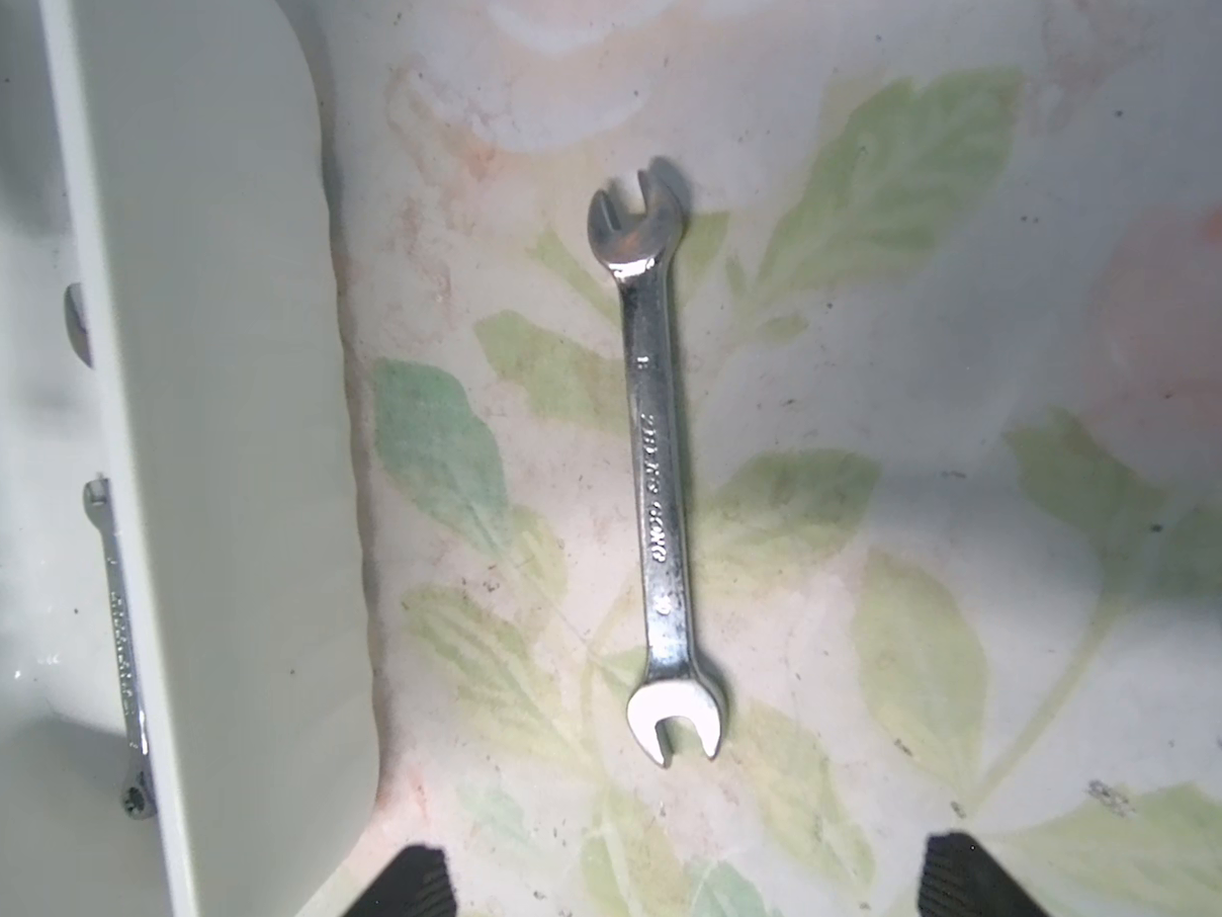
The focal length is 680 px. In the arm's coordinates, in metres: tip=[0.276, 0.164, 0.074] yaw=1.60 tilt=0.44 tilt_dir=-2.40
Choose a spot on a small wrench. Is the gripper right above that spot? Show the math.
Small wrench: pixel (634, 250)
Spot straight below the gripper: (747, 670)
Offset right in the picture ≈ -0.024 m
Offset up in the picture ≈ 0.087 m
Picture right, in the arm's axes = (cos(yaw), sin(yaw)) = (cos(1.60), sin(1.60)) = (-0.029, 1.000)
Picture up, in the arm's axes = (-sin(yaw), cos(yaw)) = (-1.000, -0.029)
Move = offset right × picture right + offset up × picture up = -0.024 × (-0.029, 1.000) + 0.087 × (-1.000, -0.029) = (-0.086, -0.027) m
Target = tip + move = (0.276, 0.164) + (-0.086, -0.027) = (0.190, 0.137) m
Length of the move = √((-0.086)² + (-0.027)²) = 0.090 m
Lined up (within 0.02 m)? 0.090 ≥ 0.02, so no
